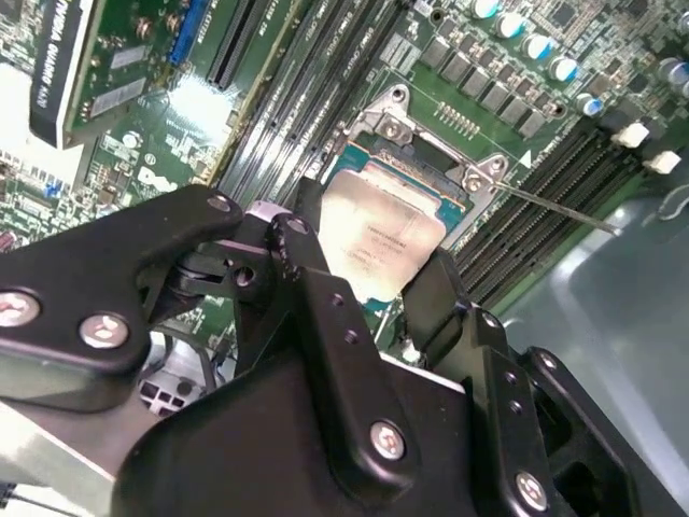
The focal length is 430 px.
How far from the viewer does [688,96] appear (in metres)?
0.170

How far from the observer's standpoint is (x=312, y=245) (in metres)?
0.111

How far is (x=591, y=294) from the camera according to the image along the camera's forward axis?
201 millimetres

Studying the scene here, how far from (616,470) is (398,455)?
5.7 centimetres

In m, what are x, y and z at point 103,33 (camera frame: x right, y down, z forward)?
(-0.066, -0.061, 0.116)

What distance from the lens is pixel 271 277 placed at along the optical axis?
10.7 cm

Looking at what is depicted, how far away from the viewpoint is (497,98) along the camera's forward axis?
17.6 cm

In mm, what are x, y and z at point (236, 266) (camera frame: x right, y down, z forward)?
(-26, 3, 105)

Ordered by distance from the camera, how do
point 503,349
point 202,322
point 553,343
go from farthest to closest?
point 202,322
point 553,343
point 503,349

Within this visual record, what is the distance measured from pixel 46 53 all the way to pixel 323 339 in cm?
11.2

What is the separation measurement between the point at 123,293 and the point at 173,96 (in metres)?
0.148

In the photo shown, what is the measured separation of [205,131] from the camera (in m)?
0.196

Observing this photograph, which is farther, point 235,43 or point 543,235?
point 543,235

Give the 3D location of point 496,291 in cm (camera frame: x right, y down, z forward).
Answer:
(8.4, 2.0, 23.4)

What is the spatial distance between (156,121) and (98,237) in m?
0.139

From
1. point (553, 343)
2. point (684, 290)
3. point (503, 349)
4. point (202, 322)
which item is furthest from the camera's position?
point (202, 322)

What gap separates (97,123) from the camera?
0.147 metres

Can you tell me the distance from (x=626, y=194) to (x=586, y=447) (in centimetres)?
15.2

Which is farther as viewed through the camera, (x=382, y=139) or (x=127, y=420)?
(x=382, y=139)

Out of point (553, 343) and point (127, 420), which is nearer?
point (127, 420)

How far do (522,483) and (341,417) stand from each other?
3.2cm

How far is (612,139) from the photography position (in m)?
0.178

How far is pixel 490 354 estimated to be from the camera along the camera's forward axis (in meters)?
0.101
